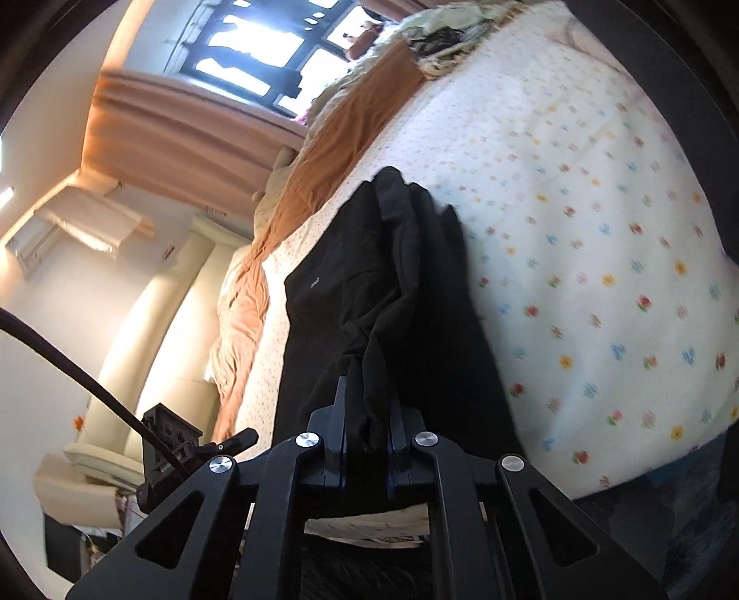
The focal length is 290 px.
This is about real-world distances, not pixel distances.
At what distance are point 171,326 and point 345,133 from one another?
1317 millimetres

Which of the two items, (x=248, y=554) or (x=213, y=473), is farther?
(x=213, y=473)

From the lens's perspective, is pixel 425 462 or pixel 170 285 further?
pixel 170 285

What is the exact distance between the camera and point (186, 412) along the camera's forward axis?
3.637ft

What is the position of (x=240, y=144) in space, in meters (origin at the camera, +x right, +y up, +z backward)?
(-0.837, 1.142, -1.499)

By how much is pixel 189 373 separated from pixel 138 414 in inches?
13.96

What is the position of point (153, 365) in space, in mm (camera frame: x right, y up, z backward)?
(-1098, -225, -1169)

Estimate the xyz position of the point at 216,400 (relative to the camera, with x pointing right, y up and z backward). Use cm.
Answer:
(-73.0, -37.8, -121.7)

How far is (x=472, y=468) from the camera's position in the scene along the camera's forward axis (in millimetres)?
71

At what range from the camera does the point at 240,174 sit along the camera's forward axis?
1.67 metres

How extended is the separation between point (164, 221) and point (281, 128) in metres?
1.15

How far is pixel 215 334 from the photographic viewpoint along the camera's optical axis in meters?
1.43

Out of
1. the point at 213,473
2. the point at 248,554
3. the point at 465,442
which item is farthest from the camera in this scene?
the point at 465,442

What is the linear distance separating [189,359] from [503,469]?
1552 mm

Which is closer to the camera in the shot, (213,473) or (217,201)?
(213,473)

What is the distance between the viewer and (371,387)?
0.10 meters

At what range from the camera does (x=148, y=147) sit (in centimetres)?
133.4

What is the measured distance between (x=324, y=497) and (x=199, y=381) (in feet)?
4.74

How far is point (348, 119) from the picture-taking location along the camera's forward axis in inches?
30.36

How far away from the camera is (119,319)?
3.978 feet

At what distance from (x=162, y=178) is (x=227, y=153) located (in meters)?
0.59

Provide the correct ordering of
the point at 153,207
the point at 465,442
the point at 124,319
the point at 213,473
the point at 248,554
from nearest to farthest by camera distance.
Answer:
the point at 248,554
the point at 213,473
the point at 465,442
the point at 124,319
the point at 153,207

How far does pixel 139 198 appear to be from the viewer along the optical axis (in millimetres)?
1603
